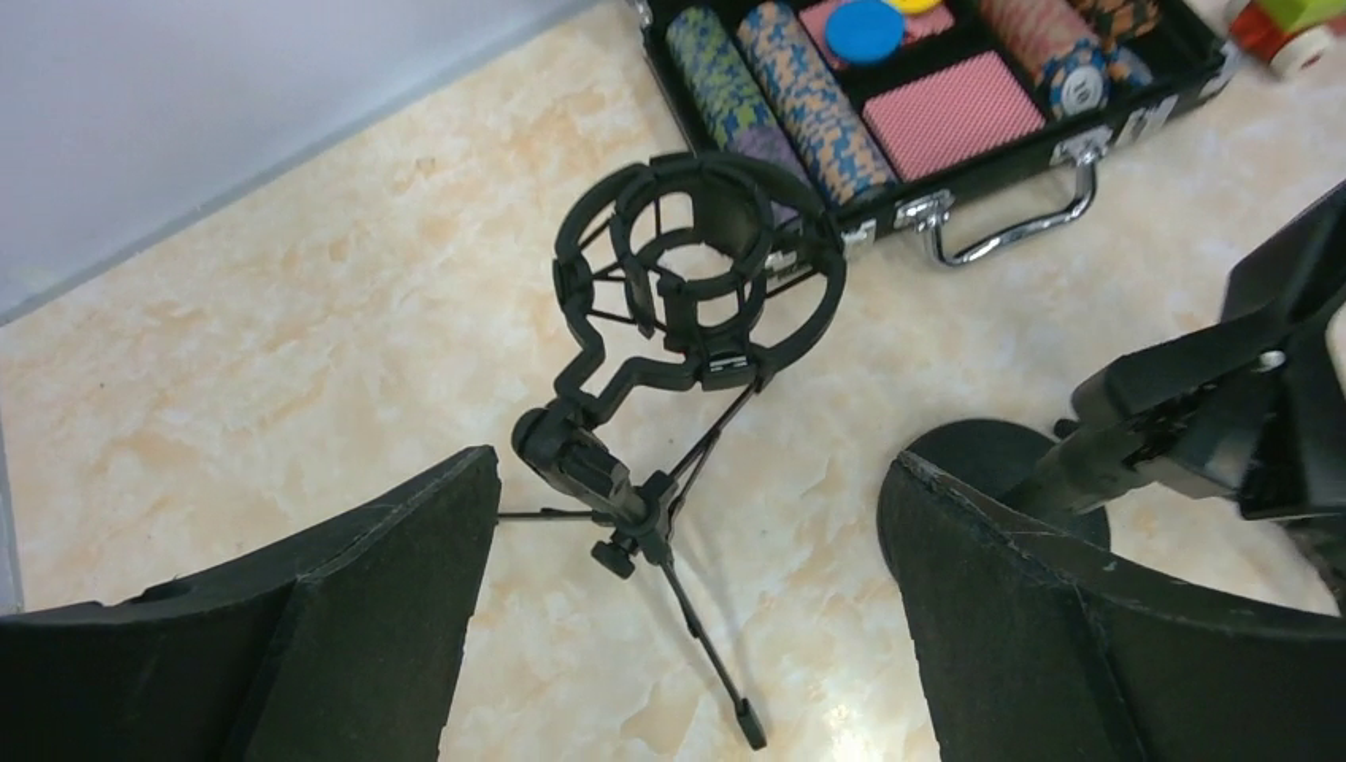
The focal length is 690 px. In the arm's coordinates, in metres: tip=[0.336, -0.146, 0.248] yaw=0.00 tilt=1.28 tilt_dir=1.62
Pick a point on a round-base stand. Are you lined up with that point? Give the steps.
Round-base stand: at (983, 451)
Going straight down, the gripper lands at: (758, 589)
Offset right in the image ≈ 0.119 m
Offset up in the image ≈ 0.065 m
Image right, in the arm's axes = (cos(yaw), sin(yaw)) = (cos(0.00), sin(0.00)) = (1.000, 0.000)
Image up, in the arm's axes = (-sin(yaw), cos(yaw)) = (0.000, 1.000)
Move = offset right · image right + offset up · image up = 0.119 · (1.000, 0.000) + 0.065 · (0.000, 1.000) = (0.119, 0.065) m
New position = tip + move = (0.336, -0.146) + (0.119, 0.065) = (0.455, -0.081) m
Distance to move = √(0.119² + 0.065²) = 0.136 m
Lined up (within 0.02 m)? 0.136 ≥ 0.02, so no
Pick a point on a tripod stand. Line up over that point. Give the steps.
Tripod stand: at (730, 365)
Going straight down, the gripper lands at: (758, 589)
Offset right in the image ≈ 0.006 m (measured in the arm's xy plane; from this camera angle, the point appears left of the landing spot)
Offset up in the image ≈ 0.046 m
Image right, in the arm's axes = (cos(yaw), sin(yaw)) = (cos(0.00), sin(0.00)) = (1.000, 0.000)
Image up, in the arm's axes = (-sin(yaw), cos(yaw)) = (0.000, 1.000)
Move = offset right · image right + offset up · image up = 0.006 · (1.000, 0.000) + 0.046 · (0.000, 1.000) = (0.006, 0.046) m
New position = tip + move = (0.336, -0.146) + (0.006, 0.046) = (0.342, -0.100) m
Distance to move = √(0.006² + 0.046²) = 0.046 m
Lined up already (within 0.02 m)? 0.046 ≥ 0.02, so no
